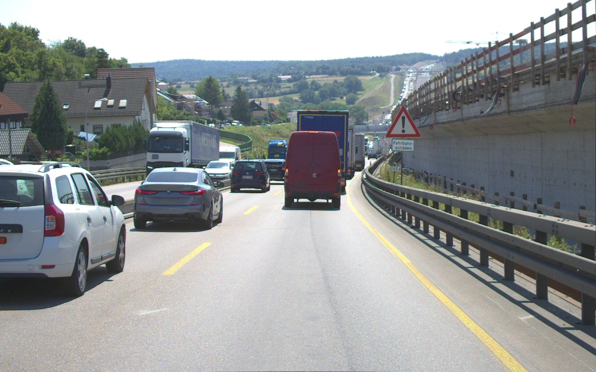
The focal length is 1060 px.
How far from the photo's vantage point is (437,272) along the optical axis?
15.2 m

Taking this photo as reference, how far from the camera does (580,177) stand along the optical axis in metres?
29.0

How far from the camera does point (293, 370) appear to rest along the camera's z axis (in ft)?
25.6

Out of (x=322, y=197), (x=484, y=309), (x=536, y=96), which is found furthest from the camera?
(x=322, y=197)

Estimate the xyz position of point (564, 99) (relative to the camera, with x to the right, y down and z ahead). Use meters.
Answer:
(6.62, -2.04, 26.22)

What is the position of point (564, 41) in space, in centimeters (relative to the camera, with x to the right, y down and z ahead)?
(633, -330, 2508)

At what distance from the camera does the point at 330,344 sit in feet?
29.2

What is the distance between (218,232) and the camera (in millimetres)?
23280

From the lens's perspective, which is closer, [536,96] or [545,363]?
[545,363]

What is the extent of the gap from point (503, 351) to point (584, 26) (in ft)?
54.5

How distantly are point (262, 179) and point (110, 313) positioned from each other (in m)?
41.3

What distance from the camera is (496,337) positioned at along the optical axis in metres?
9.47

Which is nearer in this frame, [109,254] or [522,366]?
[522,366]

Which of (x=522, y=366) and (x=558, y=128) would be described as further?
(x=558, y=128)

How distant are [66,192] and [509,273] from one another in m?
6.66

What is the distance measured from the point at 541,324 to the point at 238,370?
146 inches

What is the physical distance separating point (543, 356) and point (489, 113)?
1173 inches

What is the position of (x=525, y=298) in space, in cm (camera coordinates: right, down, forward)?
(267, 135, 1238)

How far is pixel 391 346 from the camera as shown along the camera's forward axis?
8794 mm

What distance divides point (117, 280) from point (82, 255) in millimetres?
2051

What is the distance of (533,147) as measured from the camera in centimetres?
3537

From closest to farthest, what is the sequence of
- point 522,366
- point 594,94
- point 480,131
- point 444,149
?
point 522,366 < point 594,94 < point 480,131 < point 444,149

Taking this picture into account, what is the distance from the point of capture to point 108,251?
13266 millimetres
